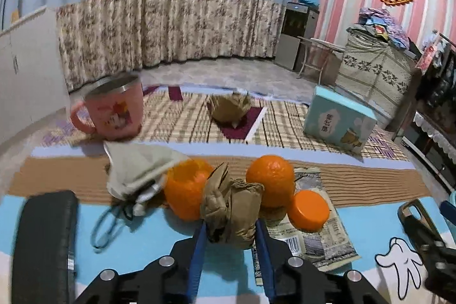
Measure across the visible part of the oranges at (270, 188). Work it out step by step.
Real span ≈ 4.7 cm
Edge pixels: (270, 155), (270, 209)
Span in pixels = 209 - 155 = 54 px
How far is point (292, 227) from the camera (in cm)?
16.9
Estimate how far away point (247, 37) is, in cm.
219.7
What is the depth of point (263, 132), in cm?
27.5
